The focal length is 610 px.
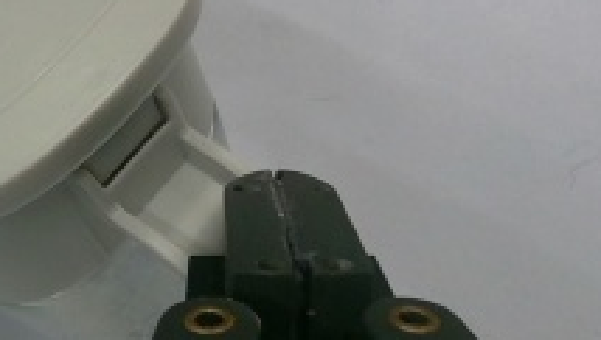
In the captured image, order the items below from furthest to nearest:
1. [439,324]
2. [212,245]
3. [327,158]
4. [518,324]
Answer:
[327,158], [518,324], [212,245], [439,324]

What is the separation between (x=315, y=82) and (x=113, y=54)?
0.144 m

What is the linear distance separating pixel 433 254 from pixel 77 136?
12.8cm

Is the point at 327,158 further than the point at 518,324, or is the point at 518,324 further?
the point at 327,158

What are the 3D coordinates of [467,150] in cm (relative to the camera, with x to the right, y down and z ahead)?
(5.4, -0.6, 20.9)

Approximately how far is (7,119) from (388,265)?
0.418 feet

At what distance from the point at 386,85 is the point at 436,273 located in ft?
0.248

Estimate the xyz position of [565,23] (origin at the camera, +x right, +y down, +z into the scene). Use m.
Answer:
(0.095, -0.053, 0.235)

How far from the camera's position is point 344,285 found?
8.0cm

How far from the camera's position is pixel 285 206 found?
0.325 ft

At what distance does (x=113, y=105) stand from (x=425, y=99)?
150 mm

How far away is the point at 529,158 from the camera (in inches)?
8.07

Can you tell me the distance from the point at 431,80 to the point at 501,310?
0.288ft

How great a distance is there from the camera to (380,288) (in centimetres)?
8.6

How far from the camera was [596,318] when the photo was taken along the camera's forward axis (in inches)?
6.85

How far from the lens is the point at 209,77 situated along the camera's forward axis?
24.3 cm

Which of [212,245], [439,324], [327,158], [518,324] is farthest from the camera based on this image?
[327,158]

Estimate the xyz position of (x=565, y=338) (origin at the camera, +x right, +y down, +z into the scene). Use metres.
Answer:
(0.071, 0.046, 0.172)

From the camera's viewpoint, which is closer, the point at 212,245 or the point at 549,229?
the point at 212,245

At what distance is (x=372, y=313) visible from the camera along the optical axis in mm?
76

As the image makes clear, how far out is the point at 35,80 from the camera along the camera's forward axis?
3.73 inches

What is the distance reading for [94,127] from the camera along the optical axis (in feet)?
0.301
